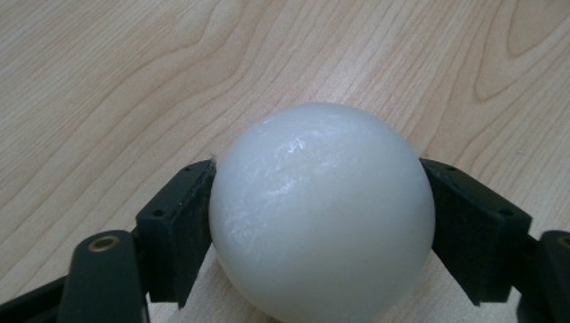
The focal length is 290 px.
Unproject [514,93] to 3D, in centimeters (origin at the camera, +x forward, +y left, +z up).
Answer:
(12.3, -9.7, 2.9)

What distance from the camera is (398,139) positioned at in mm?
83

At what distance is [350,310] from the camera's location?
0.234 ft

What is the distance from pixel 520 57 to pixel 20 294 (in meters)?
0.22

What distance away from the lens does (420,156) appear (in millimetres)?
117

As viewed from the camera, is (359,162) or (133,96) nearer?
(359,162)

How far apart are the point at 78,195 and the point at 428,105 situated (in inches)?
5.85

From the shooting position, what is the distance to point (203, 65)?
5.15 inches

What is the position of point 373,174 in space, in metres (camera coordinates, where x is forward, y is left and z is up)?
(0.074, -0.022, -0.003)

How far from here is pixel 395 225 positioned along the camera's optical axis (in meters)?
0.07

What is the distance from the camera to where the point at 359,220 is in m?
0.07

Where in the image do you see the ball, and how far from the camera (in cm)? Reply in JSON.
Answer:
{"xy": [320, 207], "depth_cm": 7.1}

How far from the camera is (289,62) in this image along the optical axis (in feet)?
0.43

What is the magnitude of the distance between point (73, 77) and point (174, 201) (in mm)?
103

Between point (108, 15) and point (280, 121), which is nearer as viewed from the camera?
point (280, 121)

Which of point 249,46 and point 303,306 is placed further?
point 249,46

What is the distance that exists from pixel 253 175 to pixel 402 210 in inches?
1.55

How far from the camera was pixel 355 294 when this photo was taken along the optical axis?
7.1 centimetres
